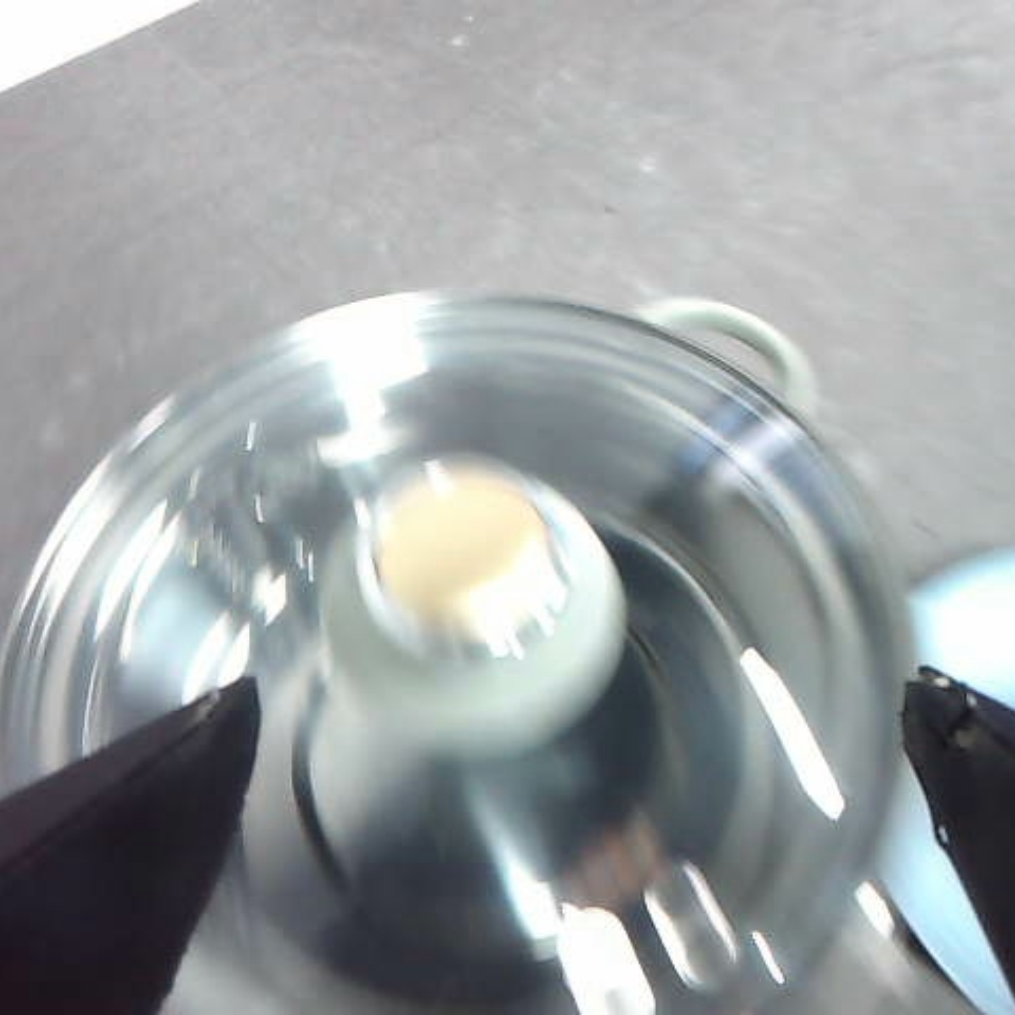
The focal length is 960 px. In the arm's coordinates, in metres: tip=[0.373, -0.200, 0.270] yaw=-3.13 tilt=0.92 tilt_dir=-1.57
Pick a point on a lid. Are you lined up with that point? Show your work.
Lid: at (172, 550)
Going straight down, the gripper lands at: (580, 956)
Offset right in the image: about -0.119 m
Offset up in the image: about 0.091 m
Image right, in the arm's axes = (cos(yaw), sin(yaw)) = (cos(-3.13), sin(-3.13)) = (-1.000, -0.012)
Image up, in the arm's axes = (-sin(yaw), cos(yaw)) = (0.012, -1.000)
Move = offset right * image right + offset up * image up = -0.119 * (-1.000, -0.012) + 0.091 * (0.012, -1.000) = (0.120, -0.090) m
New position = tip + move = (0.373, -0.200) + (0.120, -0.090) = (0.493, -0.290) m
Distance to move = sqrt(0.120^2 + (-0.090)^2) = 0.150 m
Lined up (within 0.02 m)? 0.150 >= 0.02, so no
